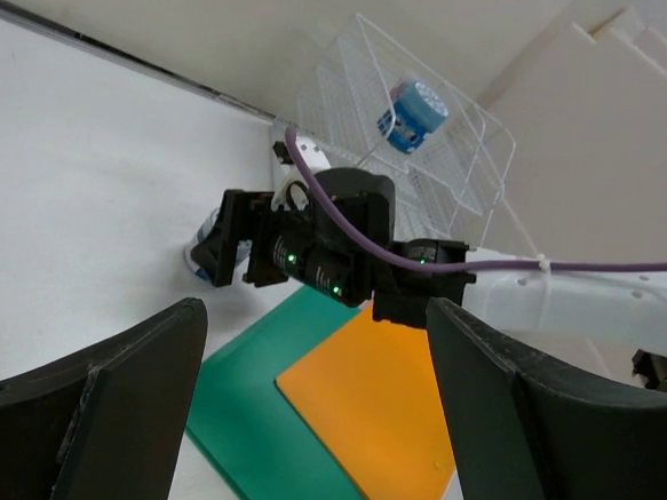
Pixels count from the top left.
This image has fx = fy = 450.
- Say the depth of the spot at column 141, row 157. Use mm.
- That's 582 millimeters.
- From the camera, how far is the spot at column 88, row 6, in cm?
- The depth is 61.8 centimeters.
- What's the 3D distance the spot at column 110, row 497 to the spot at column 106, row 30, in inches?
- Roughly 29.0 inches in a straight line.
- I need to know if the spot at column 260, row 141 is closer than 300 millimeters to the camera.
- no
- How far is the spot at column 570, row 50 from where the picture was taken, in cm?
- 92.4 centimeters from the camera.
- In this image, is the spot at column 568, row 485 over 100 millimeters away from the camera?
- no
